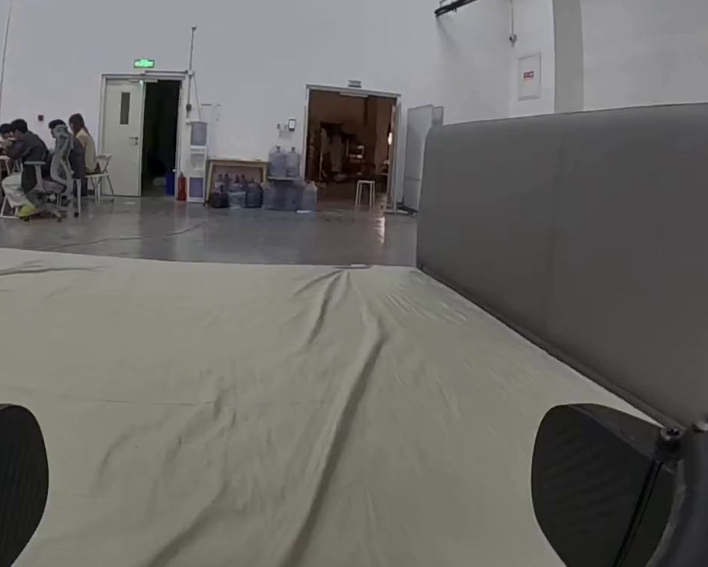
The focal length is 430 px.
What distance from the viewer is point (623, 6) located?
521.1 cm

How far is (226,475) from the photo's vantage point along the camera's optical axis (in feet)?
1.582

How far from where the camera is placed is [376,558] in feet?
1.280

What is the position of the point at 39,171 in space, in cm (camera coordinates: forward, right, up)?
(372.5, -339.0, 108.8)

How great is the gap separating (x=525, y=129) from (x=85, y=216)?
16.724ft

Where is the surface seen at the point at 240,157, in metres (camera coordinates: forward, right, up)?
(6.678, -1.853, 2.042)

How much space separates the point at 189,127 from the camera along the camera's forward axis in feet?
20.347

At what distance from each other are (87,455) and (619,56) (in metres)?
7.994

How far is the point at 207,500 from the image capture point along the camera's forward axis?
434 millimetres

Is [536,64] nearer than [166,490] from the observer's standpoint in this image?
No

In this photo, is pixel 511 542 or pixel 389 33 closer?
pixel 511 542

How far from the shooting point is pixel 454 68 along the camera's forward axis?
7287 mm

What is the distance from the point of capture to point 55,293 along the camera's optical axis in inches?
36.42

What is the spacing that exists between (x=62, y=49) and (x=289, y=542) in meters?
7.803

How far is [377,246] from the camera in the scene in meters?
4.704

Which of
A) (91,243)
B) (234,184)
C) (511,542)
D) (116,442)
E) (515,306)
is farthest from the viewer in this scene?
(234,184)

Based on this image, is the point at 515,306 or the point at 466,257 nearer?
the point at 515,306

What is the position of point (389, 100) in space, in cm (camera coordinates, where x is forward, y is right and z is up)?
(730.8, 70.5, 325.3)

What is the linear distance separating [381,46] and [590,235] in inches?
285.36

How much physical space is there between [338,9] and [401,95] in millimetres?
1897

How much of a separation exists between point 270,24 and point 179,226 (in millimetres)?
4009

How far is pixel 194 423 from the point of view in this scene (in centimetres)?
56.9

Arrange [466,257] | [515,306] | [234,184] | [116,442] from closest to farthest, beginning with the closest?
1. [116,442]
2. [515,306]
3. [466,257]
4. [234,184]
